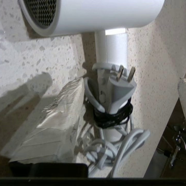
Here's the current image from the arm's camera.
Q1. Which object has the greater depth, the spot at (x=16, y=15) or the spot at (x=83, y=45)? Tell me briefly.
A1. The spot at (x=83, y=45).

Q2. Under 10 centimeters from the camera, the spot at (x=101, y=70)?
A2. No

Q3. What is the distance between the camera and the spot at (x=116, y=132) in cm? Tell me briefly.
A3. I'd say 20 centimeters.

